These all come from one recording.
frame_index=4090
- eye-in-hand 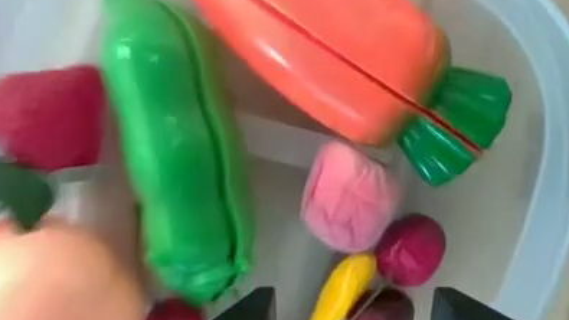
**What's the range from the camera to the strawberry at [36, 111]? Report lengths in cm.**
Approximately 11.1 cm

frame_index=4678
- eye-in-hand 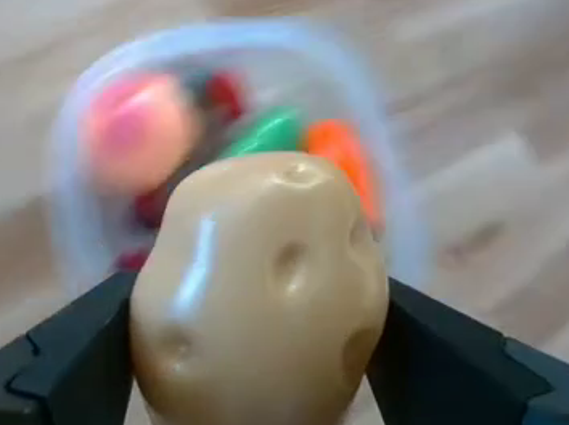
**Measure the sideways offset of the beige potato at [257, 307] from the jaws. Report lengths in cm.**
0.3 cm left

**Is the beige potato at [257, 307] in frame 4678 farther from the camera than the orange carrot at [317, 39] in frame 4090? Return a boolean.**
False

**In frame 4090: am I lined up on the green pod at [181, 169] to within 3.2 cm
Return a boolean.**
False

